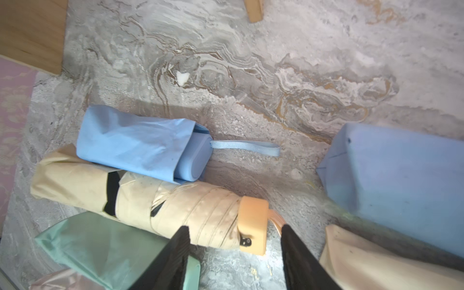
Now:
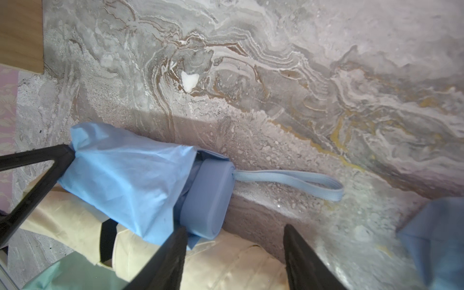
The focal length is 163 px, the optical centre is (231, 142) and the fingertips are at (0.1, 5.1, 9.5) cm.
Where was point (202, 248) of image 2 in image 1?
[184, 188]
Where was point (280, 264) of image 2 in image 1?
[239, 196]
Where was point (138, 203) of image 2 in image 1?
[143, 152]
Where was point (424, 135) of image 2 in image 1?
[327, 106]
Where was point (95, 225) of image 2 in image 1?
[103, 174]
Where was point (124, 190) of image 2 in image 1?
[132, 145]
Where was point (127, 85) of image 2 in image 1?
[134, 82]
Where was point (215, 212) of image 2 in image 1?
[195, 160]
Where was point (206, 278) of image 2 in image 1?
[186, 205]
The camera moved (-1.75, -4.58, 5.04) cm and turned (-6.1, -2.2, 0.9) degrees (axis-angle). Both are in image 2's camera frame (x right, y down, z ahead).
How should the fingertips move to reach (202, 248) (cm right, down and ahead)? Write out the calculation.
Match in image 1: (184, 188)
Lens distortion: small
Corrected for the turn = (184, 188) rotated by (6.1, 2.2, -0.9) degrees = (192, 170)
Disparity in y = 170 - 248 = -78 px
Pixels from centre = 170 - 142 = 28 px
Depth = (focal length * move down - pixels from centre * move ahead) / disparity = (163 * (-4.58) - 28 * 5.04) / (-78) = (-746.54 - 141.12) / (-78) = -887.66 / (-78) = 11.4 cm
Right of the camera: about -2.1 cm
Down from the camera: about 6.9 cm
From the fingertips = (right, down, depth) - fingertips = (-2.1, 6.9, 11.4) - (0.1, 5.1, 9.5) = (-2.2, 1.8, 1.9) cm
Is that point where the fingertips would close? no
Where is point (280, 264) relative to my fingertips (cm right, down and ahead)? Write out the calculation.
Match in image 1: (239, 196)
Lens distortion: small
Corrected for the turn = (239, 196) rotated by (6.1, 2.2, -0.9) degrees = (246, 177)
Disparity in y = 177 - 264 = -87 px
Pixels from centre = 177 - 142 = 35 px
Depth = (focal length * move down - pixels from centre * move ahead) / disparity = (163 * (-4.58) - 35 * 5.04) / (-87) = (-746.54 - 176.4) / (-87) = -922.94 / (-87) = 10.6 cm
Right of the camera: about 3.2 cm
Down from the camera: about 7.4 cm
From the fingertips = (right, down, depth) - fingertips = (3.2, 7.4, 10.6) - (0.1, 5.1, 9.5) = (3.1, 2.3, 1.1) cm
Is that point where the fingertips would close? no
